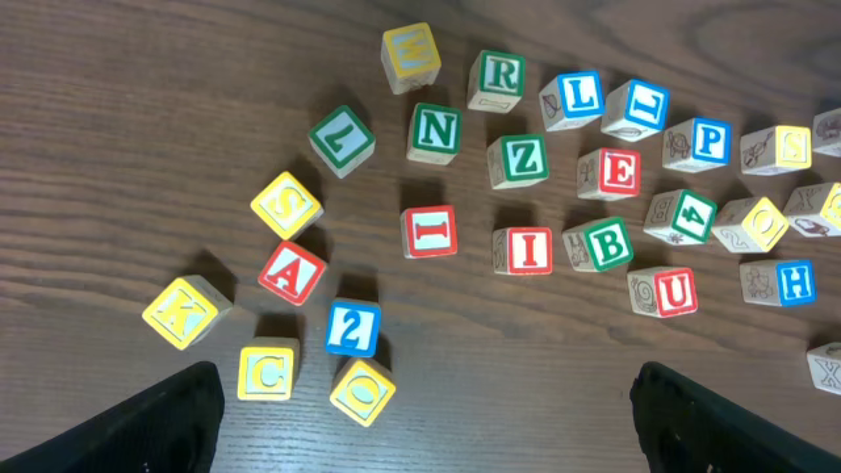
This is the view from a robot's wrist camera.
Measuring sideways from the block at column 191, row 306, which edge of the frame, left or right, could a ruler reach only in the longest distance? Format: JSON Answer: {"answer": "right"}
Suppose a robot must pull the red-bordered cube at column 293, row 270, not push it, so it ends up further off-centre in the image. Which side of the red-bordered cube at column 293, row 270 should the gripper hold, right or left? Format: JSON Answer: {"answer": "left"}
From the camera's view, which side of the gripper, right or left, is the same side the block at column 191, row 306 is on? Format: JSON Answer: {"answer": "left"}
